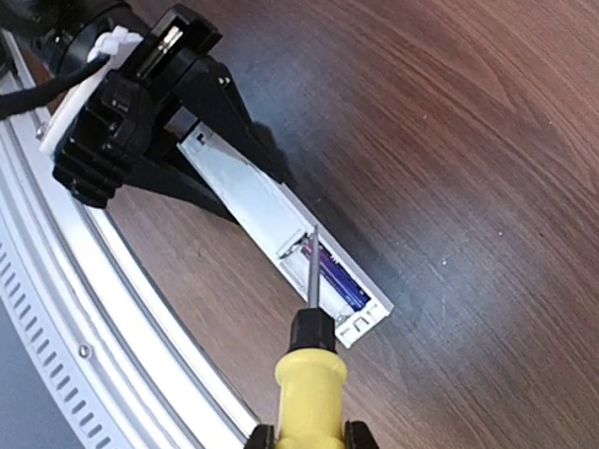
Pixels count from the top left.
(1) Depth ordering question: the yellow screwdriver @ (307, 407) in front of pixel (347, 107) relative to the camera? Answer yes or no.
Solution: yes
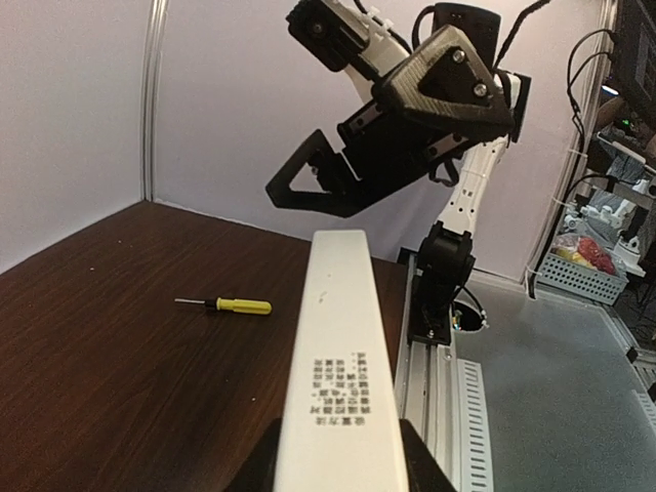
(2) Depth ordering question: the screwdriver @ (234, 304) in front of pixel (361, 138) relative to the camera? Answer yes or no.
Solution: no
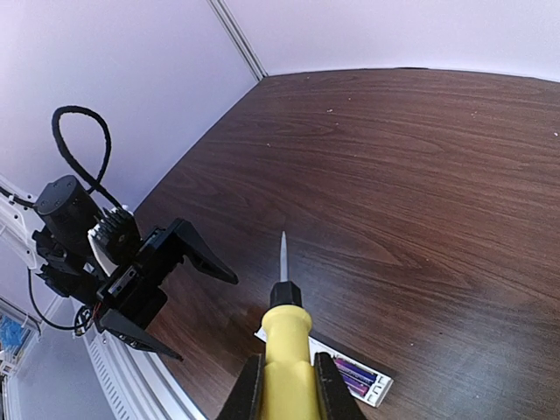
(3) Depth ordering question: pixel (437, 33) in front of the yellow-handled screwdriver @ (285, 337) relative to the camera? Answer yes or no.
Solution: no
